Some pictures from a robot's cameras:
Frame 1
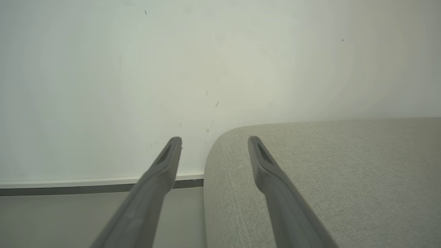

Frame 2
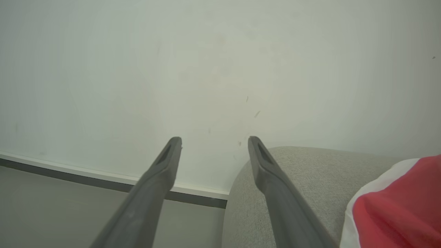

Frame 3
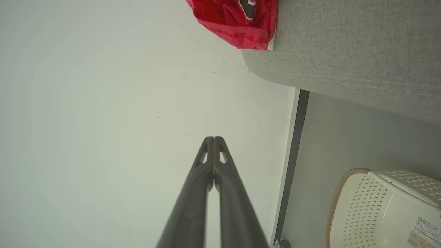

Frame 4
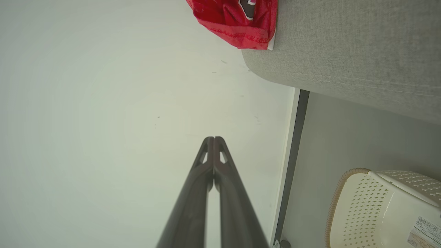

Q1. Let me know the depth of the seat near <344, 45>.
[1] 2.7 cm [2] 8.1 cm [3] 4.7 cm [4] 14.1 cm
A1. 4

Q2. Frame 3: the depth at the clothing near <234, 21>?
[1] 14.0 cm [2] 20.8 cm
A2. 2

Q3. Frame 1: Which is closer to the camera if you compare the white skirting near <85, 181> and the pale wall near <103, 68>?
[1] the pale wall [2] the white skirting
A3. 1

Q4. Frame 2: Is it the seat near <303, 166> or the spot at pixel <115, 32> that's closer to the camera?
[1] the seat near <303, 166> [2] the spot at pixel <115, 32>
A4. 1

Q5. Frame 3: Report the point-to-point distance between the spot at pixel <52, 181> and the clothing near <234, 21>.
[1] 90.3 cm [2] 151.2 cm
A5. 1

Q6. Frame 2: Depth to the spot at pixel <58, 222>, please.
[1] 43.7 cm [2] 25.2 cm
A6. 1

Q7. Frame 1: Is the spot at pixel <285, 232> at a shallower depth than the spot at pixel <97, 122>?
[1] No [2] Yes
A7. 2

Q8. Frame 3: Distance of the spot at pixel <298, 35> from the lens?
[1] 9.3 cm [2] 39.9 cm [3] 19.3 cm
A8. 3

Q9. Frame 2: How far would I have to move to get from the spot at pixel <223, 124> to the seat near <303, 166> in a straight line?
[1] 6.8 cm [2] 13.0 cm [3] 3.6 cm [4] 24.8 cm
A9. 4

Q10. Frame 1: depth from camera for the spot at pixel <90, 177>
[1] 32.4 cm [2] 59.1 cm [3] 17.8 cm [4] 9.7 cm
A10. 2

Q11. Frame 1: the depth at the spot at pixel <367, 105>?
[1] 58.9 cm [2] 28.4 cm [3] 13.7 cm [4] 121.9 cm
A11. 1

